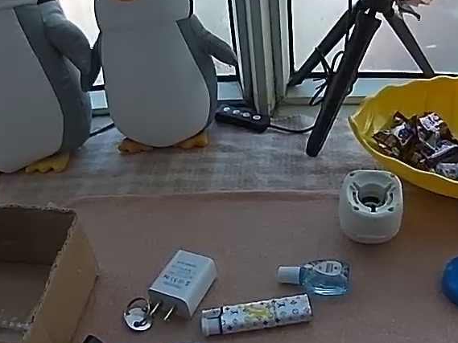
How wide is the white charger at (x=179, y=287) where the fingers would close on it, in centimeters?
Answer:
3.9 centimeters.
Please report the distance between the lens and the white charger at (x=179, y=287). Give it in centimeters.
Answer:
37.1 centimeters.
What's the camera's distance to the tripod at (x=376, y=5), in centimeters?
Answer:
45.3 centimeters.
